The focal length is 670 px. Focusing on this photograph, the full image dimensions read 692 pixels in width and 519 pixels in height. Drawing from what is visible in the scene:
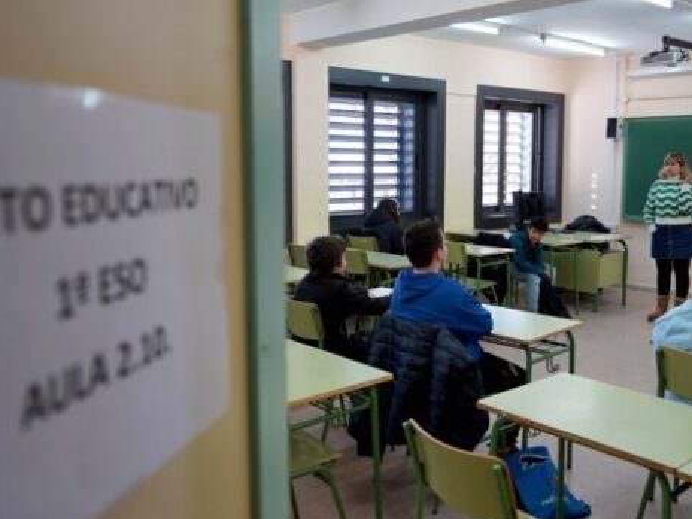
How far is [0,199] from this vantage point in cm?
39

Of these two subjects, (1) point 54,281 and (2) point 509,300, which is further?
(2) point 509,300

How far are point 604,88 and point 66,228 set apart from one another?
8.43 metres

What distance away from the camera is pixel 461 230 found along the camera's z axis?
7367 millimetres

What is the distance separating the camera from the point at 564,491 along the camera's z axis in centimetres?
260

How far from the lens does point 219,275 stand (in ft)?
2.04

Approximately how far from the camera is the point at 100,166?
463mm

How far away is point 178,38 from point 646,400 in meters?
2.03

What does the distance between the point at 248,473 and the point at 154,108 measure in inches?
14.4

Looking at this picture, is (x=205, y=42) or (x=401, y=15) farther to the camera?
(x=401, y=15)

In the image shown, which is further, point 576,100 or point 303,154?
point 576,100

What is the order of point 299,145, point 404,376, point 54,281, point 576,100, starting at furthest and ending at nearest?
point 576,100, point 299,145, point 404,376, point 54,281

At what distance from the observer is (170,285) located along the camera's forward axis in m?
0.55

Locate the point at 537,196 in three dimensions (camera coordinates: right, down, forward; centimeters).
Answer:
(205, -68, 700)

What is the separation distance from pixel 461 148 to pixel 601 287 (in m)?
2.10

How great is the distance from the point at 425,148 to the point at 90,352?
6.89 meters

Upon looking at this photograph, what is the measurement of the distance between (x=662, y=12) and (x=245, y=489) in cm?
603

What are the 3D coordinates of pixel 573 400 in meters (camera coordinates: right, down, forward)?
(0.74, 0.45, 2.14)

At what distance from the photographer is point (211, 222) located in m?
0.60

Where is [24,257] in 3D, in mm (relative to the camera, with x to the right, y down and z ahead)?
(-188, -2, 410)

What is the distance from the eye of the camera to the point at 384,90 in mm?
6827

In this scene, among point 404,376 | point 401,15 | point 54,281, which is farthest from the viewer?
point 401,15

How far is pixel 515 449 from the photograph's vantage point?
279 cm
